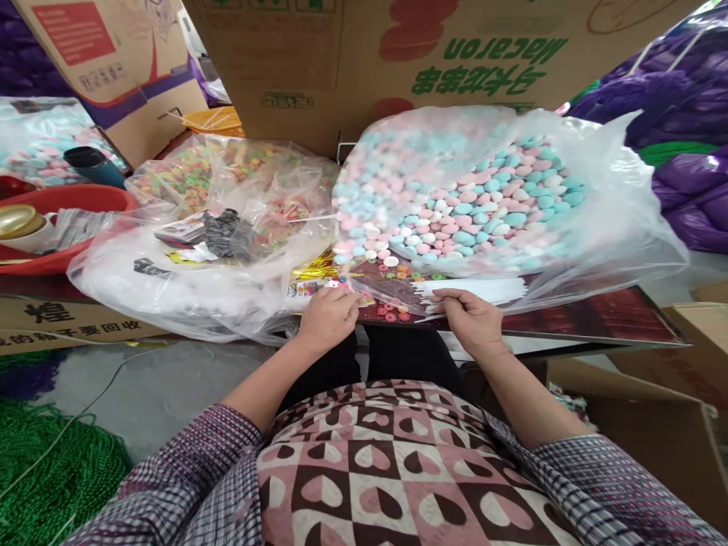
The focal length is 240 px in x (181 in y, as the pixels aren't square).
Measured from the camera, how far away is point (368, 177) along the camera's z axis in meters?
0.452

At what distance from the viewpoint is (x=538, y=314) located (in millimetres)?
441

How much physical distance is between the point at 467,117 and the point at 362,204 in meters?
0.268

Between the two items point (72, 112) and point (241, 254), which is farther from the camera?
point (72, 112)

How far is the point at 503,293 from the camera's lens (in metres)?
0.447

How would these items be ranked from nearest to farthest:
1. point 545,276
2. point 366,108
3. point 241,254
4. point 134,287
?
point 134,287
point 241,254
point 545,276
point 366,108

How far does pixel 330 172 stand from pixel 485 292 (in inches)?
18.60

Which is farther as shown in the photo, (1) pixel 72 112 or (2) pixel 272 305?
(1) pixel 72 112

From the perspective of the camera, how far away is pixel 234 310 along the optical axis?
1.117ft

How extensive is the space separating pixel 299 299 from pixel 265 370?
0.148m

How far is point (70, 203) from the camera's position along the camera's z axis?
403 millimetres

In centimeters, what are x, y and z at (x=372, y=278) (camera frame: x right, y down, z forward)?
(1.0, 1.3, 44.1)

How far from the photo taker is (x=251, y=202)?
1.251 ft

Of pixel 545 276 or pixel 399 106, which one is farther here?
pixel 399 106

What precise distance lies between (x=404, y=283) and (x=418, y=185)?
0.734 feet

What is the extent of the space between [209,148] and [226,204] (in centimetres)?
16.2

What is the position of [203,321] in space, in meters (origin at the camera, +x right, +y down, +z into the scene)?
(-0.258, 0.104, 0.339)

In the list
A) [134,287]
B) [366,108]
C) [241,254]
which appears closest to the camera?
[134,287]

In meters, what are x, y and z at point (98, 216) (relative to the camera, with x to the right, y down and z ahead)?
(-0.542, -0.154, 0.393)

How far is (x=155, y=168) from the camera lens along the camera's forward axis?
439mm

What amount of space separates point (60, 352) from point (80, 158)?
1.065 metres

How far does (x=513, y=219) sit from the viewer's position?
1.402 feet

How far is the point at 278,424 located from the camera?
11.56 inches
